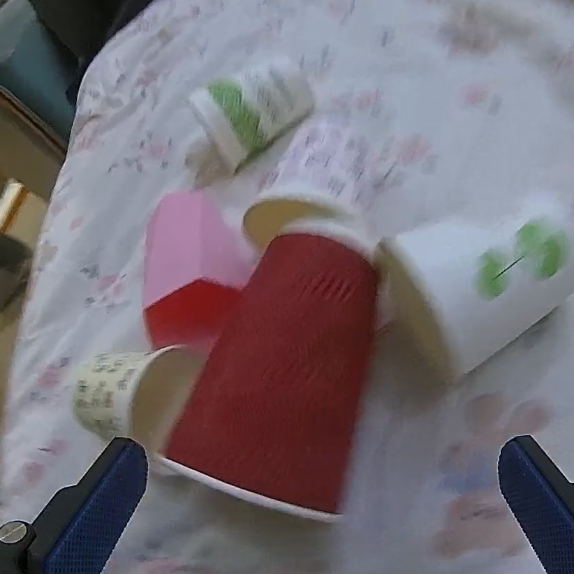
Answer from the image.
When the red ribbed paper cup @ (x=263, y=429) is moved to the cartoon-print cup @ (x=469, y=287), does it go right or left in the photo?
right

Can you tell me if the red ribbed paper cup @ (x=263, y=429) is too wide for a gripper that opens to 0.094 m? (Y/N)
N

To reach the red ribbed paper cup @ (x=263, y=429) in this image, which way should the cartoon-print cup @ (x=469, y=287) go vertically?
down

